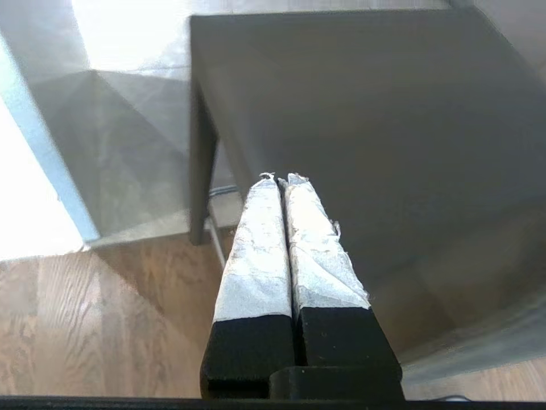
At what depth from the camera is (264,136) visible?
37.0cm

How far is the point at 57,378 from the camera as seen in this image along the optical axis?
0.711 metres

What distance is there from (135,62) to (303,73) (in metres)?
0.930

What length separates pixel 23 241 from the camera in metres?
0.836

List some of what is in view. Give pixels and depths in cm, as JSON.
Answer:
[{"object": "seat", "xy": [393, 131], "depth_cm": 39.4}]

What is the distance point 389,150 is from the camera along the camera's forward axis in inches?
14.84

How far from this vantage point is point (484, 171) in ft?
1.260

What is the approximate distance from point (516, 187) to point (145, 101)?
1035 mm

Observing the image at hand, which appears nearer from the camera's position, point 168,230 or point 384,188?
point 384,188

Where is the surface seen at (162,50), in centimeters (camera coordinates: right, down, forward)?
(-36.5, -50.9, 120.3)

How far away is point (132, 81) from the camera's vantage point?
1146 mm

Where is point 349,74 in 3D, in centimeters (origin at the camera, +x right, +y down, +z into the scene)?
(8.8, -15.2, 43.9)

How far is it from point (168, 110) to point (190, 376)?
76.7 cm

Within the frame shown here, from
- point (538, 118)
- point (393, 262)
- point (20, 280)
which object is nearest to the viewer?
point (393, 262)

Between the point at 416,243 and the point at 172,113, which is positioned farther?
the point at 172,113

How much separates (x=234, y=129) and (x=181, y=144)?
74.9 cm

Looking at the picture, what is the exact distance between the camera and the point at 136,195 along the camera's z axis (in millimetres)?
959

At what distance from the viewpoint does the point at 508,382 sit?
0.898 meters
